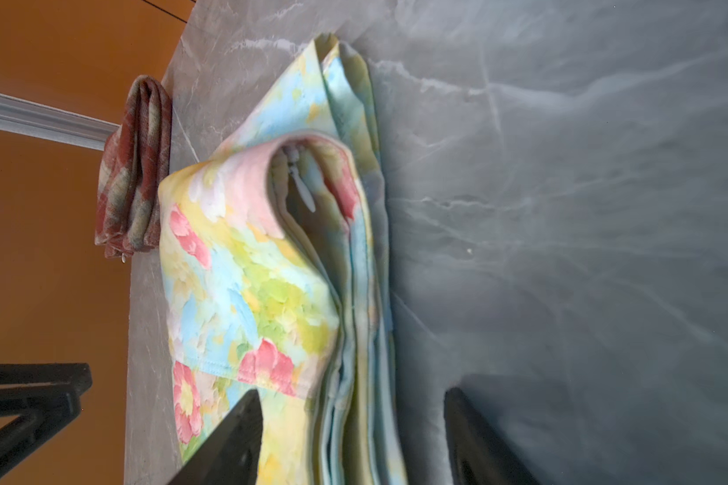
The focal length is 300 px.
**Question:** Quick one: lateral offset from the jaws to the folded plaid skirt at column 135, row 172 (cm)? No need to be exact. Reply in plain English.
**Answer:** In the left-right direction, the folded plaid skirt at column 135, row 172 is displaced from the claw by 27cm left.

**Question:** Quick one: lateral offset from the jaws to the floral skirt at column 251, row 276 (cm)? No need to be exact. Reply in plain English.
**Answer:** In the left-right direction, the floral skirt at column 251, row 276 is displaced from the claw by 4cm left.

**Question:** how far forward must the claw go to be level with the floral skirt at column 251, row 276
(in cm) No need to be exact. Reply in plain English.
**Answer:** To be level with the floral skirt at column 251, row 276, the gripper must still advance 5cm.

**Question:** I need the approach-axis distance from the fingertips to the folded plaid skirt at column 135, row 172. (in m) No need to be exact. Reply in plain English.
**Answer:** Ignoring sideways offset, the folded plaid skirt at column 135, row 172 is ahead of the fingertips along the gripper's pointing direction by 0.31m.

